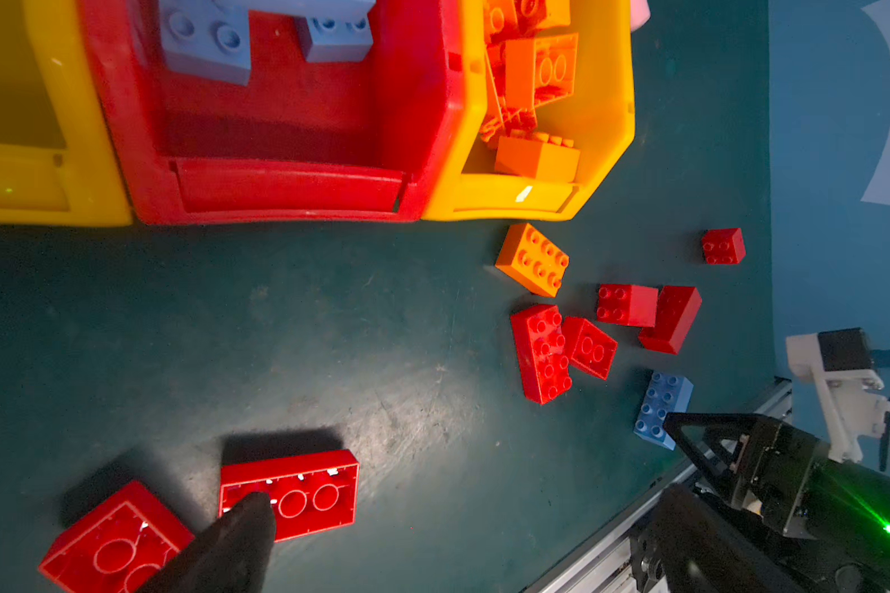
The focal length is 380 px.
**Question:** If the image were spun a whole turn in its own plane, would the orange brick at (532, 261) lie to the left or right of the blue brick at (668, 394)?
1. right
2. left
**Answer:** 2.

**Question:** Approaching the orange brick at (532, 261) to sweep it over to the blue brick at (668, 394): come at it from the left or right, in camera terms?
1. right
2. left
**Answer:** 2.

**Question:** With y pointing up, when moving the mouse from the blue brick at (668, 394) to the orange brick at (532, 261), is the vertical offset negative or positive?
1. negative
2. positive
**Answer:** 2.

**Question:** If y increases upward from the bottom of the image, is the y of the blue brick at (668, 394) minus the y of the orange brick at (532, 261) negative or positive?
1. positive
2. negative
**Answer:** 2.

